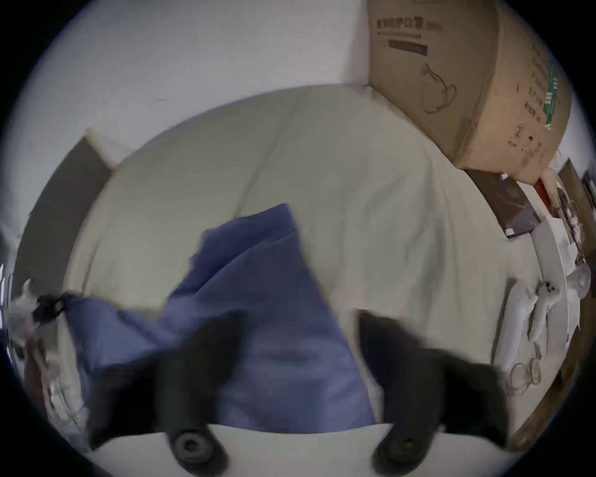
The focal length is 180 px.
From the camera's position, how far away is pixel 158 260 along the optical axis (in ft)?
0.653

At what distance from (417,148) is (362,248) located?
0.799 ft

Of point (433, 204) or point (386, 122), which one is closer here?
point (433, 204)

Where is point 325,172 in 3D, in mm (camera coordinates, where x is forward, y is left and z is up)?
(231, -39, 92)

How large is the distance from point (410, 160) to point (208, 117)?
2.041 feet

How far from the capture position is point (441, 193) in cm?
19.4

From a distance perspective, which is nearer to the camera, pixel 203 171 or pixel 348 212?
pixel 348 212

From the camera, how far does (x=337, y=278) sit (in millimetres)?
161

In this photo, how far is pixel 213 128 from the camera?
39.1 cm

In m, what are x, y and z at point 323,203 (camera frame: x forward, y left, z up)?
(0.205, -0.030, 0.041)

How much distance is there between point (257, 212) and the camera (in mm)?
211

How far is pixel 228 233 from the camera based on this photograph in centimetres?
20.0

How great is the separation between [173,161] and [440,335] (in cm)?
57.7

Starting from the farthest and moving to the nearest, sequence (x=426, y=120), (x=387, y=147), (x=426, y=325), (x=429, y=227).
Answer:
(x=426, y=120) > (x=387, y=147) > (x=429, y=227) > (x=426, y=325)

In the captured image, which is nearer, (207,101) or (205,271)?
(205,271)

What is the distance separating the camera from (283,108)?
0.381 metres

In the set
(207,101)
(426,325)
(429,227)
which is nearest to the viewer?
(426,325)

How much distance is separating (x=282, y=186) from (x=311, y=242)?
0.308ft

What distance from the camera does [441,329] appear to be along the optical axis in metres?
0.119

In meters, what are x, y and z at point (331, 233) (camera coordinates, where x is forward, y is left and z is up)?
(0.184, -0.036, 0.005)

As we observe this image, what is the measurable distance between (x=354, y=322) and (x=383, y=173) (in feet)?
0.651

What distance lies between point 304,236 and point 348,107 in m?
0.379

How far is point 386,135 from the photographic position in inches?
10.61
